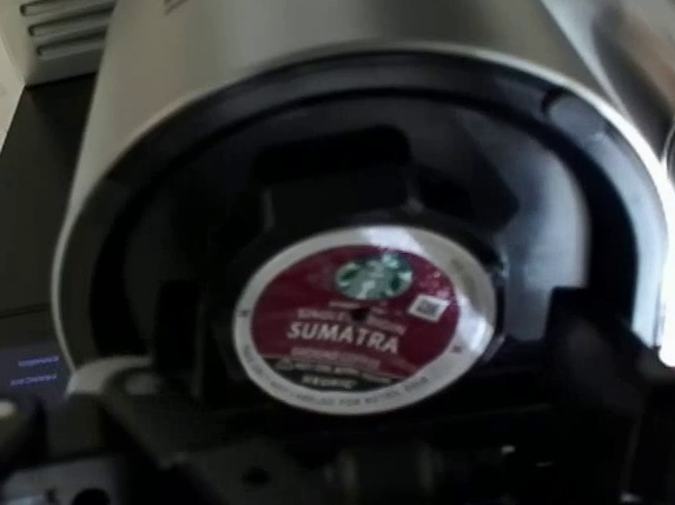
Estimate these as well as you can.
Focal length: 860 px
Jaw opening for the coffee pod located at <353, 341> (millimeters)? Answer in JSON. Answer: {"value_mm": 51}
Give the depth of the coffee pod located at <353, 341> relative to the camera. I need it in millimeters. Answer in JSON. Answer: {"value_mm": 173}
